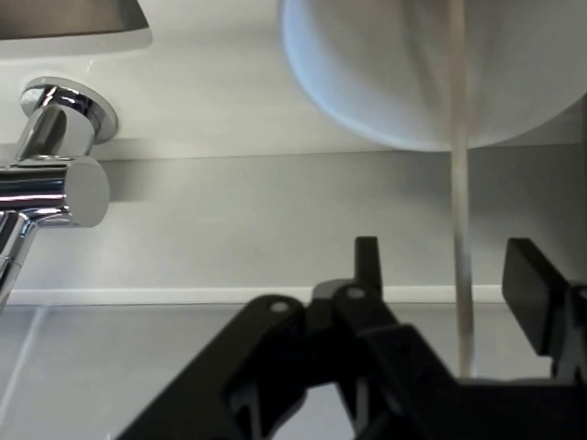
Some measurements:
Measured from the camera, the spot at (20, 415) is 30.4 cm away.
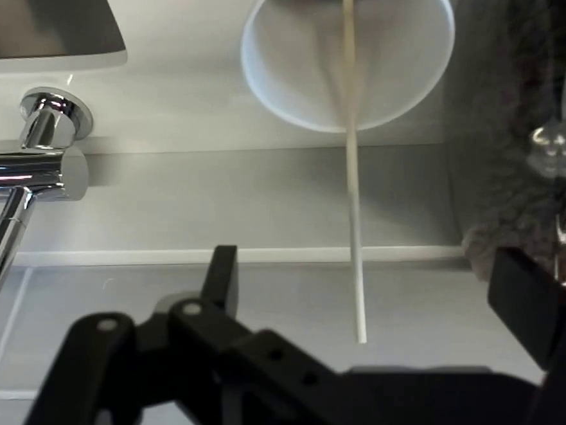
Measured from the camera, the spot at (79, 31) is 32.7 cm away.
